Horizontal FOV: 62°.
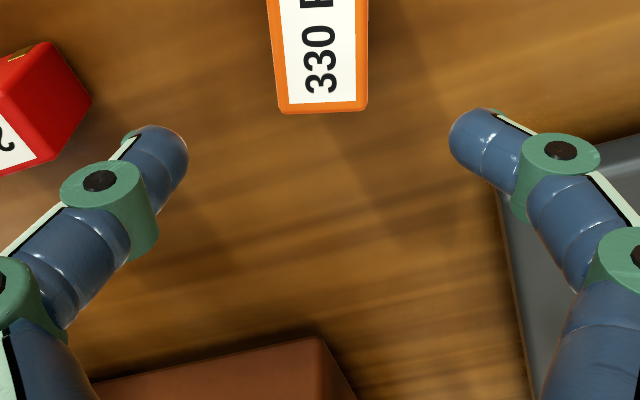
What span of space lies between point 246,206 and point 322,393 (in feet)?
0.263

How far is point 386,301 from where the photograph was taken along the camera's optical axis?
0.736 ft

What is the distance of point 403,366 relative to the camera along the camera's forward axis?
255 mm

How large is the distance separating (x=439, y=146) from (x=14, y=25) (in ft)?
0.432

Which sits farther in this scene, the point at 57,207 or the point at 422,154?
the point at 422,154

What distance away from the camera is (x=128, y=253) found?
0.249 feet

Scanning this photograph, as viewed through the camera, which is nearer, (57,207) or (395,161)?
(57,207)

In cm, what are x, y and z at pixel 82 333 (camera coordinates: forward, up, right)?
(23.8, -6.0, -10.7)

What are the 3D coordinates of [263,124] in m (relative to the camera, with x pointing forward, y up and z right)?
(0.169, 0.024, -0.018)

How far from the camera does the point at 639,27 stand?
149mm

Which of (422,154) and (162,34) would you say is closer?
(162,34)

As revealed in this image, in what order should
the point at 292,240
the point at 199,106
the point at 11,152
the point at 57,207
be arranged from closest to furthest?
the point at 57,207 < the point at 11,152 < the point at 199,106 < the point at 292,240

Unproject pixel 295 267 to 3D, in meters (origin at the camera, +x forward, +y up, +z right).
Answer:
(0.211, -0.027, -0.010)

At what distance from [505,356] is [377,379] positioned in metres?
0.062

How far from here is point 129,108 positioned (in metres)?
0.165

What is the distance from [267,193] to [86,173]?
4.33 inches

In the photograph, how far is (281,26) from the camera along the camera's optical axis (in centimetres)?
11.6

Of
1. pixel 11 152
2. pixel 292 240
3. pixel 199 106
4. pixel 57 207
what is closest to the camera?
pixel 57 207

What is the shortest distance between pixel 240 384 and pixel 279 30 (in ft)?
0.513

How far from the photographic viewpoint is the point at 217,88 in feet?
0.528

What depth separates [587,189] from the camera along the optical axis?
0.068 metres

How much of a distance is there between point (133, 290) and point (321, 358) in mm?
83

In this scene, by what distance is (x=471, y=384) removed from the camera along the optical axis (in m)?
0.265
